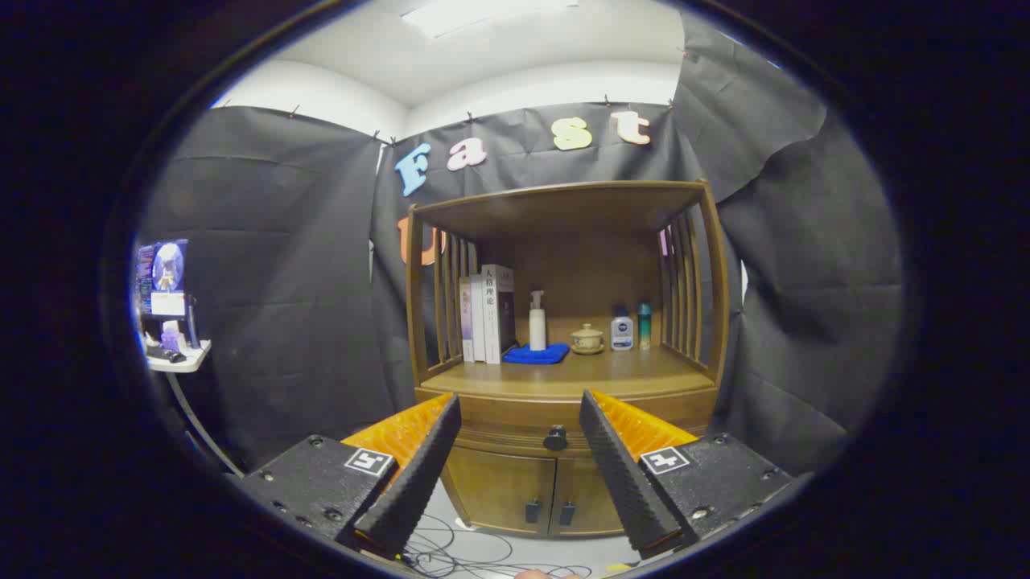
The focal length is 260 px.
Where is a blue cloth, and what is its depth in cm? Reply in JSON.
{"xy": [520, 356], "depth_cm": 61.0}
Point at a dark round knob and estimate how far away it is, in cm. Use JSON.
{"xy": [556, 443], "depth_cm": 33.0}
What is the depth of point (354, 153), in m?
1.050
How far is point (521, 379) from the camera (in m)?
0.483
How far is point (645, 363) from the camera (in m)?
0.507
